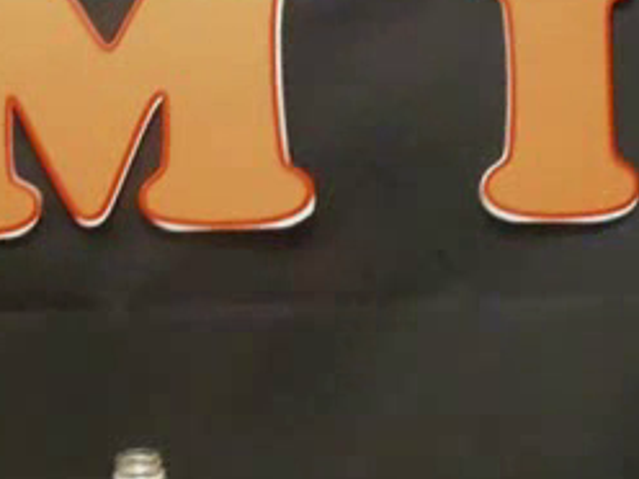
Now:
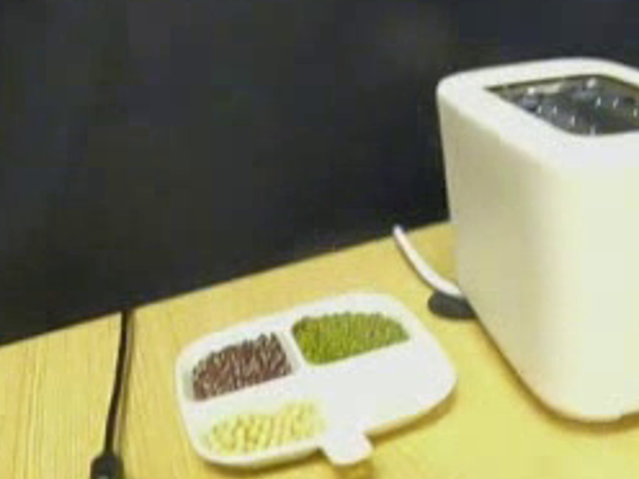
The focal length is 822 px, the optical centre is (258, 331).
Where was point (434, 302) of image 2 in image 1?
out of view
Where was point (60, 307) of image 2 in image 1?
out of view
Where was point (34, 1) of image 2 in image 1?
[404, 304]
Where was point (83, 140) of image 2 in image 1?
[408, 436]
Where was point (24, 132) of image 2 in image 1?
[359, 418]
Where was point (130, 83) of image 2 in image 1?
[462, 396]
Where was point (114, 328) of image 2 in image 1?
out of view
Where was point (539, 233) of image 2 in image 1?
out of view
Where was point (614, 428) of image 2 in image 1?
out of view
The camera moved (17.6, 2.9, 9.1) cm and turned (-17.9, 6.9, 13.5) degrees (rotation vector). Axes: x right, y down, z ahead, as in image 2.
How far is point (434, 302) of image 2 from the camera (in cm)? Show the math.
In image 1: out of view, so can't triangulate
Estimated depth ≈ 50.8 cm
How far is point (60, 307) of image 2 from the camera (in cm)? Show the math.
In image 1: out of view, so can't triangulate
Estimated depth ≈ 67.7 cm
